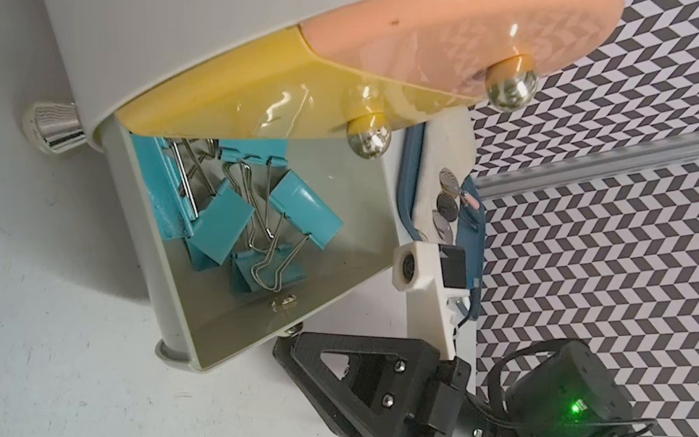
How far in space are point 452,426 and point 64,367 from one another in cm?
22.0

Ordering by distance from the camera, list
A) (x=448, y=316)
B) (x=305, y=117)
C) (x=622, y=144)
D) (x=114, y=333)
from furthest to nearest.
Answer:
(x=622, y=144) → (x=448, y=316) → (x=114, y=333) → (x=305, y=117)

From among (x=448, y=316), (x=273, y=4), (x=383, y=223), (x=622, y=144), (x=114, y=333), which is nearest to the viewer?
(x=273, y=4)

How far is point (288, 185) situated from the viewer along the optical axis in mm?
347

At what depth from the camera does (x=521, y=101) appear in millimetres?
228

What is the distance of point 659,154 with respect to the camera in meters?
0.822

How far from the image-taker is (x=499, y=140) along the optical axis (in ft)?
2.794

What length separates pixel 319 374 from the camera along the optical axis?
0.286 m

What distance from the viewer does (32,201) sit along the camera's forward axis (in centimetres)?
24.8

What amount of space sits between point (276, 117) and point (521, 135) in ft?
2.295

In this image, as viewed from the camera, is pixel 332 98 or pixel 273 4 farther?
pixel 332 98

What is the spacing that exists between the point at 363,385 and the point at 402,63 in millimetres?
193

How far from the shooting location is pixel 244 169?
0.342m

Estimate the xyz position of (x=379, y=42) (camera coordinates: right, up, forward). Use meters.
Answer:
(0.010, 0.048, 0.155)

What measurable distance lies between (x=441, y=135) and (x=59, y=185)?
553 mm

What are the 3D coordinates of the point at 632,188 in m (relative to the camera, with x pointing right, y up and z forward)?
(0.490, 0.043, 0.848)

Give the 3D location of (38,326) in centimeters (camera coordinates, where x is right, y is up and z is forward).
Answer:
(-15.2, -5.1, 23.6)

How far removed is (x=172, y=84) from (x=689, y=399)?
0.846 m

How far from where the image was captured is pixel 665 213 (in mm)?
810

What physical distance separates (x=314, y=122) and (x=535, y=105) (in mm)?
611

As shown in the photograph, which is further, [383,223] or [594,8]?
[383,223]

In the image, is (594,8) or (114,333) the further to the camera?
(114,333)

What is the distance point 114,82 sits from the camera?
18.0 cm
